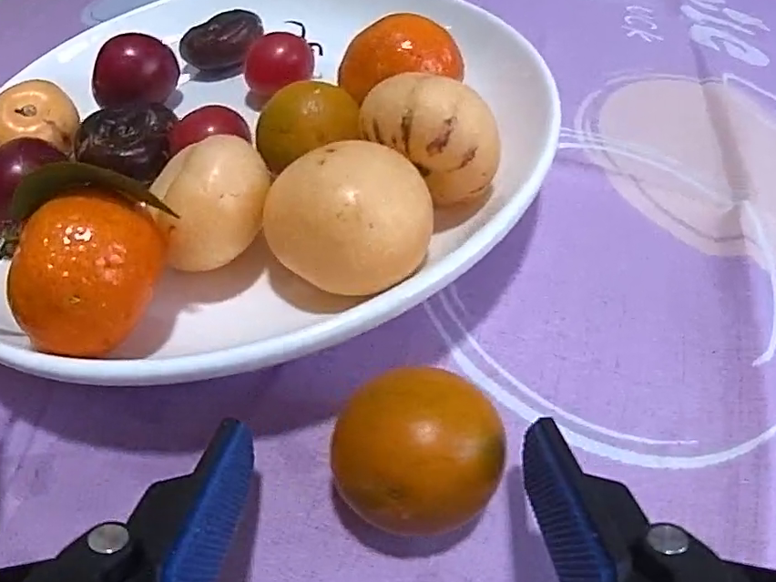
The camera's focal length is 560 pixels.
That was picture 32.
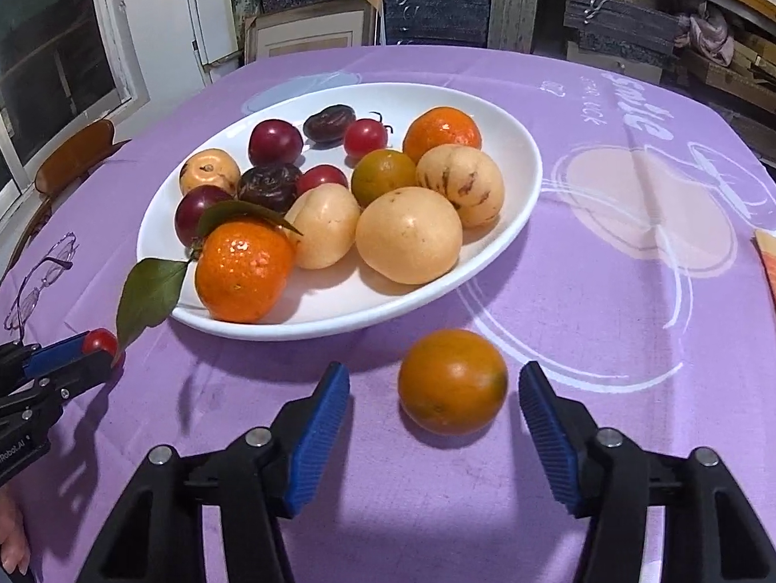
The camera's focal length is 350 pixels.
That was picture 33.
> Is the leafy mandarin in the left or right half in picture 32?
left
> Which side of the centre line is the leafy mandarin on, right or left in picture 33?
left
